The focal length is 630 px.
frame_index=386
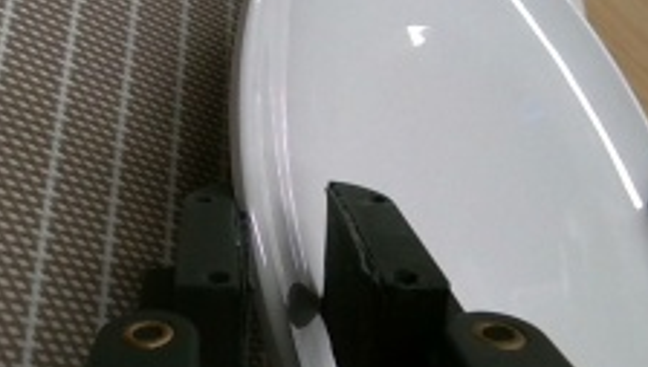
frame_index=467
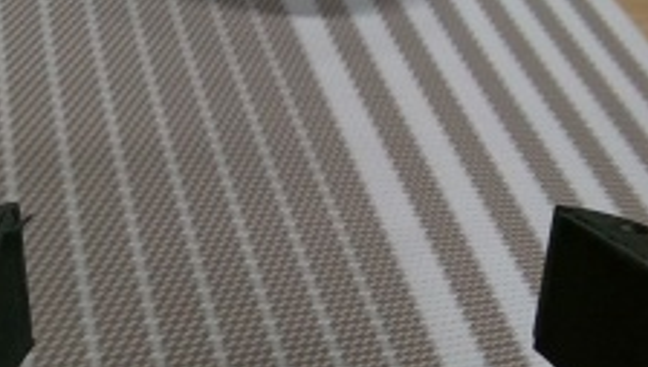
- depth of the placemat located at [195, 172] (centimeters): 15.4
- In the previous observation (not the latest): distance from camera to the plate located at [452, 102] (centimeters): 19.8
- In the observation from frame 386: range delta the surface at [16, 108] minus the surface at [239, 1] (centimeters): -4.9
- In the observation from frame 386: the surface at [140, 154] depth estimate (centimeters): 12.4
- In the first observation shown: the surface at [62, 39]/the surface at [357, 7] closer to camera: surface at [62, 39]
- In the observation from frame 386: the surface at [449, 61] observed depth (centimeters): 20.4
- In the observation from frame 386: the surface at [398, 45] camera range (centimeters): 18.8
